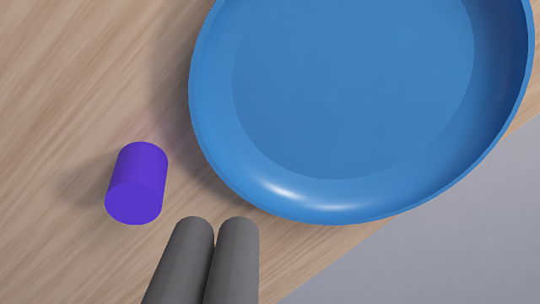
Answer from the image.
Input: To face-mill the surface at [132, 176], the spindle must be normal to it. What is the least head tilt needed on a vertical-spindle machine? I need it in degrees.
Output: about 90°
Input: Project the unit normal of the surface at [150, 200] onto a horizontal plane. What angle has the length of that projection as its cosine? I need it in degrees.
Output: about 90°
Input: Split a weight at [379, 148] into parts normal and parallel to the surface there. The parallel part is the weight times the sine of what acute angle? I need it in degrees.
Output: about 0°
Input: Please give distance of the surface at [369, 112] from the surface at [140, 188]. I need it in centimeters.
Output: about 17.8 centimetres
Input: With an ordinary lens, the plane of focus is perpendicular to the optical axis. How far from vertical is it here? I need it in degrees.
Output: about 55°
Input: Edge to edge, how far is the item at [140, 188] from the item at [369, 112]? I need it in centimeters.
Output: about 3.7 centimetres
